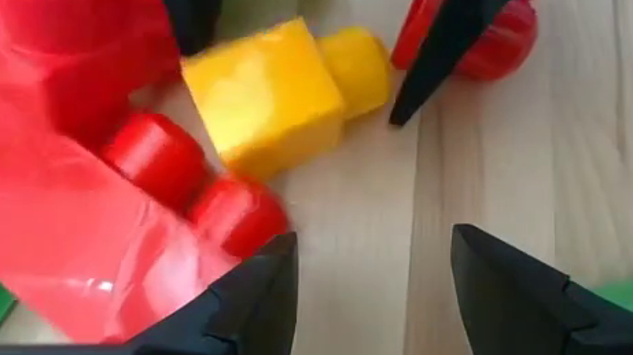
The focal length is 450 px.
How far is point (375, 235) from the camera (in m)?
0.138
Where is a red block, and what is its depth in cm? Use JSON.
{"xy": [81, 235], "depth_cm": 10.6}
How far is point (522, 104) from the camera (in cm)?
15.2
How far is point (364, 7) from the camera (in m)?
0.161
